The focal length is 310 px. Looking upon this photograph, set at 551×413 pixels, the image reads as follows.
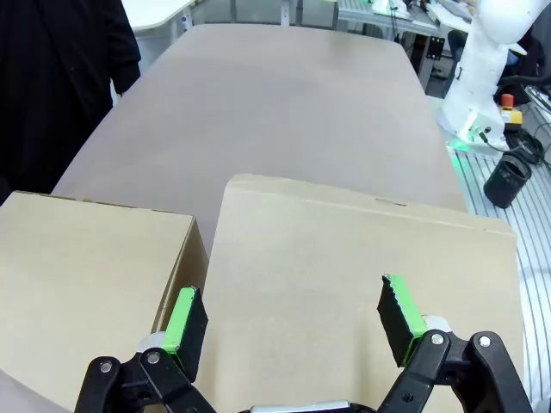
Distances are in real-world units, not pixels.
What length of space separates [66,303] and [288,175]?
29.5cm

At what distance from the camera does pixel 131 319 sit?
19.7 cm

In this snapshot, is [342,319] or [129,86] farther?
[129,86]

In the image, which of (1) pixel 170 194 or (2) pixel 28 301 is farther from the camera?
(1) pixel 170 194

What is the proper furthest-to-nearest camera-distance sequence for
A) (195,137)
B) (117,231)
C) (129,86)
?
(129,86)
(195,137)
(117,231)

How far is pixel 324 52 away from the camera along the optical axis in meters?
0.621

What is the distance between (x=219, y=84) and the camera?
1.817 ft

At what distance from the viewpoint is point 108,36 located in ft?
1.738

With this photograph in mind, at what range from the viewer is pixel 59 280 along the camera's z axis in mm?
219

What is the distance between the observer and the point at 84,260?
9.13 inches

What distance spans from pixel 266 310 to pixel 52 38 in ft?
1.872

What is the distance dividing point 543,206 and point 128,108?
2.918 feet

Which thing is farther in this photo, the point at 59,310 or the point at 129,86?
the point at 129,86

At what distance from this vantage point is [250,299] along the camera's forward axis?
0.639ft

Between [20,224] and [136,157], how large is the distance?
0.712 feet

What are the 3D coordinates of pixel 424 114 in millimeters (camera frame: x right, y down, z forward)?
(251, -164, 471)

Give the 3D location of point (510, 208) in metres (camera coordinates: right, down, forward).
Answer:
(0.476, -0.005, 0.505)

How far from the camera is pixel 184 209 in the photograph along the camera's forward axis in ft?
1.229

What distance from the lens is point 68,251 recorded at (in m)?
0.238

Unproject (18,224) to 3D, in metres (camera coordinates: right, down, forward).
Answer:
(-0.284, 0.014, 0.261)

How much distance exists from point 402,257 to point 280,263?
96 millimetres

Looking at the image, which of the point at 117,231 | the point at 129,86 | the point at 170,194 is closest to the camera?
the point at 117,231

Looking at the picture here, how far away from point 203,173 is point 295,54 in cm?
38.0
